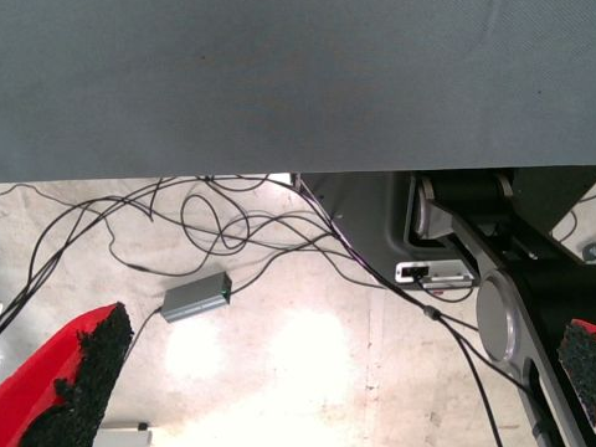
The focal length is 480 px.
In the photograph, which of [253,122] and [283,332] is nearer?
[253,122]

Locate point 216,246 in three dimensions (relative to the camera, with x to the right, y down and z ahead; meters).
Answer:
(-0.236, 0.067, 1.409)

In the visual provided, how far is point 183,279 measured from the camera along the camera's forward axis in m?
1.486

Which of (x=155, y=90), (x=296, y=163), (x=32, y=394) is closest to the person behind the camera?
(x=32, y=394)

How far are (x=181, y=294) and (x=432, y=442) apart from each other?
1352 mm

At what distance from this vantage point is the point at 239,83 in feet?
0.720

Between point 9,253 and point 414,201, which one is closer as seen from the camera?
point 414,201

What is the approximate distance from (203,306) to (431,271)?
2.277 feet

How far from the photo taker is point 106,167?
244mm

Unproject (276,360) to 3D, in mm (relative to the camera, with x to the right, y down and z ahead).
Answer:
(-77, 488, 1726)

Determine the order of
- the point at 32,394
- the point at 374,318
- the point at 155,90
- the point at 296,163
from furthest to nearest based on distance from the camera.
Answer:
1. the point at 374,318
2. the point at 296,163
3. the point at 155,90
4. the point at 32,394

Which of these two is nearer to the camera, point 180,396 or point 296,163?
point 296,163

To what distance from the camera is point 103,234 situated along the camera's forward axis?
4.523ft

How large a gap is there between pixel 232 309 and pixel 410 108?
1402mm

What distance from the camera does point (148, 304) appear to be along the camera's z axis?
1.549 m

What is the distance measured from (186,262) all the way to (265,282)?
245mm

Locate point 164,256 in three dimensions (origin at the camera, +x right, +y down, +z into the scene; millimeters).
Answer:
(-393, 97, 1429)

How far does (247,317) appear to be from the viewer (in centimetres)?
158.7

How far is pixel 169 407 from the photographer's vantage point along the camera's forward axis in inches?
74.58

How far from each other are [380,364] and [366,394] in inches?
7.20

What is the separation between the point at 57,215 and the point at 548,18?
1365 mm

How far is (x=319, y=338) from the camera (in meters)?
1.661

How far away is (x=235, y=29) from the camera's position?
0.205m
